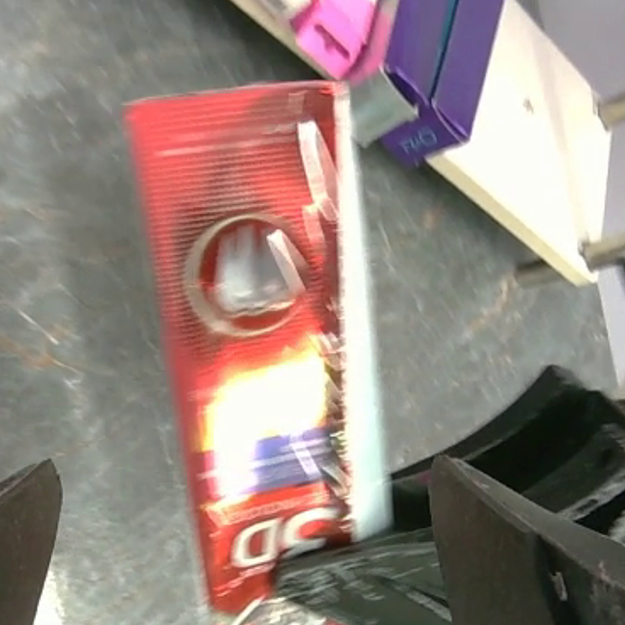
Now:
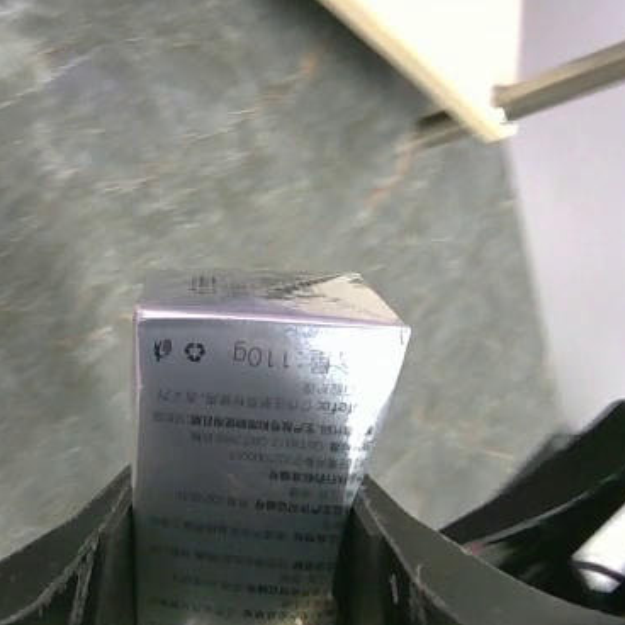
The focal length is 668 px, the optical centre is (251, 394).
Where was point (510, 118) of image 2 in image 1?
[594, 268]
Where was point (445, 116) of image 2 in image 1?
[543, 263]
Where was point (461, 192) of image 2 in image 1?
[554, 325]
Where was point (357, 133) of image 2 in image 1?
[466, 272]
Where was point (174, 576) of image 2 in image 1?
moved
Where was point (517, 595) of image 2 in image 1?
on the gripper
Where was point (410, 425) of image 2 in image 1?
hidden
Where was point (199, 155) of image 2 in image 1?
hidden
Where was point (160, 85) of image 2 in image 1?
hidden
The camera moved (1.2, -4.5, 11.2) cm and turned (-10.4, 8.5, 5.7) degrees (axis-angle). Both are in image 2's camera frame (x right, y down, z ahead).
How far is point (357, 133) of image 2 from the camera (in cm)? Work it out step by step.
Same point in image 1: (466, 272)
Lens distortion: small
Without the rotation = (466, 272) rotated by (10.4, -8.5, -5.7) degrees = (350, 131)
Parallax in x = 350 − 357 = -7 px, too small to triangulate
Depth by eye ≈ 46.8 cm
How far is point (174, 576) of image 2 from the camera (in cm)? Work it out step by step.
Same point in image 1: it moved, so can't triangulate
Depth by eye ≈ 12.1 cm
